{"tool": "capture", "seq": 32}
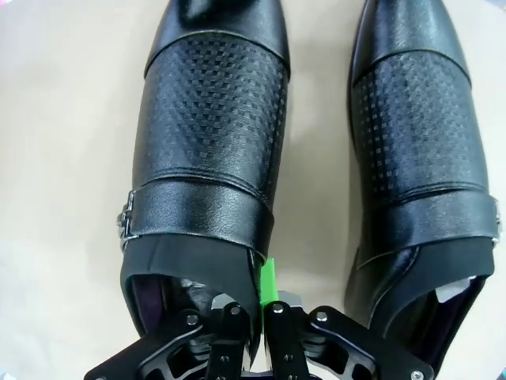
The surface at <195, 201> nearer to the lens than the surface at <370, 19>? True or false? true
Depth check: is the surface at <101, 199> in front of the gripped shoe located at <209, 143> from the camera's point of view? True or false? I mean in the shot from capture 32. false
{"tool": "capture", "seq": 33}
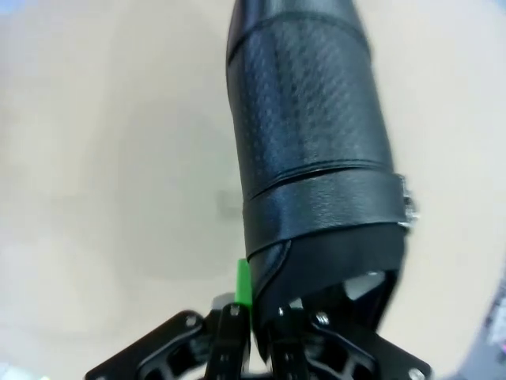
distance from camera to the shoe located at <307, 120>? 10.6 cm
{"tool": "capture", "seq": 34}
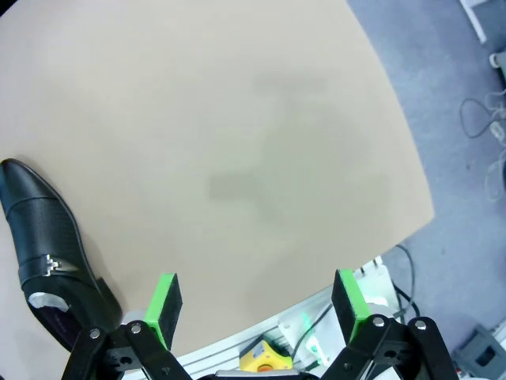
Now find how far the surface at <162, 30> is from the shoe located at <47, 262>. 29.3 cm
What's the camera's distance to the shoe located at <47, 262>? 25.4 cm
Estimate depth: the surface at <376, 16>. 112.8 cm
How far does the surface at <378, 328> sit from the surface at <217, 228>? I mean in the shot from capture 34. 26.6 cm
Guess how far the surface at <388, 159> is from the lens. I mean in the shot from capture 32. 12.8 cm
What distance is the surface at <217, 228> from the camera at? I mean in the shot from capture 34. 34.0 cm
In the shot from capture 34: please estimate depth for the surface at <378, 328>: 8.8 cm
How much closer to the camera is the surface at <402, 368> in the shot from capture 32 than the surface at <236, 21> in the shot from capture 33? 5.2 cm
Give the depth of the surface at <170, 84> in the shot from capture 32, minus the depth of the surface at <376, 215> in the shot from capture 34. -23.8 cm
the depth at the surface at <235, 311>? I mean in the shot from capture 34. 36.6 cm
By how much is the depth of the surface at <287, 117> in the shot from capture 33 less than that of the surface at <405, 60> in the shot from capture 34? 107.4 cm
